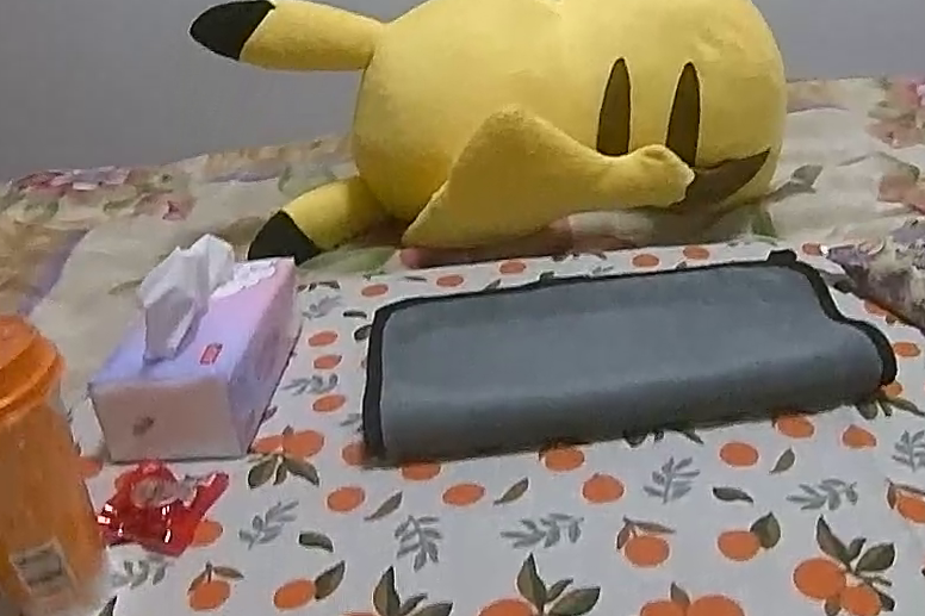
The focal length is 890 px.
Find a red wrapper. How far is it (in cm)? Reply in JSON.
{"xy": [160, 502], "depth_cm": 42.3}
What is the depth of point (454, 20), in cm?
68.1
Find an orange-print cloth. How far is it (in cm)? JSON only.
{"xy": [622, 567], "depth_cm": 39.3}
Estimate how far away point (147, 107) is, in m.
1.609
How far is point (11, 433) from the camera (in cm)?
30.9
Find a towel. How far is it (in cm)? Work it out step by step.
Pixel: (622, 359)
Edges: (365, 385), (871, 323)
Span in the image = √((871 − 365)² + (385 − 323)²) = 510 px
Actual span ≈ 29.9 cm
Depth = focal length × actual span / span in the image = 890 × 29.9 / 510 = 52.2 cm
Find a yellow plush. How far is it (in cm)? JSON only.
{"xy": [563, 138], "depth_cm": 64.0}
